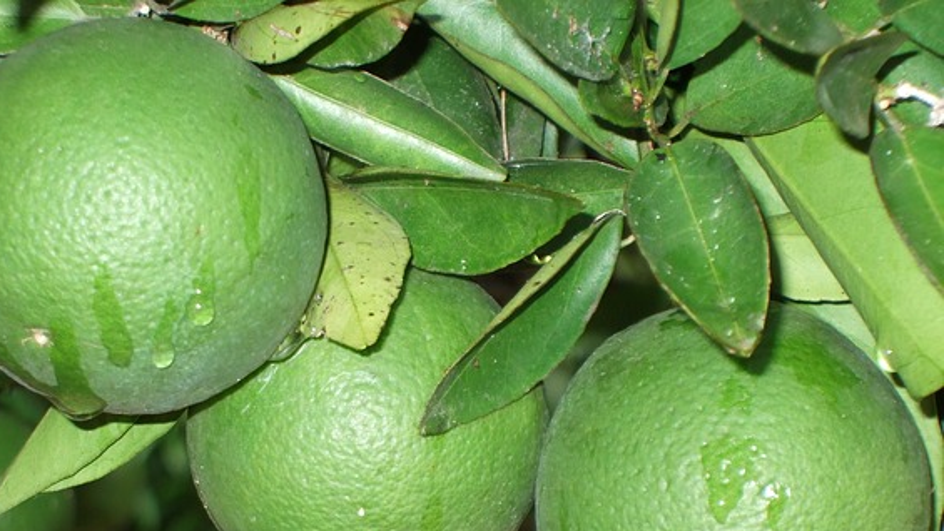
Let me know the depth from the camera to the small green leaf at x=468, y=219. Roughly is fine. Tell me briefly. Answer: Roughly 15 inches.
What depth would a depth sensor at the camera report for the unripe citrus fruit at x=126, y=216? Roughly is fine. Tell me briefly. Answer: Maybe 14 inches.
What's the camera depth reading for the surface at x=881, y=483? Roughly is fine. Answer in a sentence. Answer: It's roughly 15 inches from the lens.
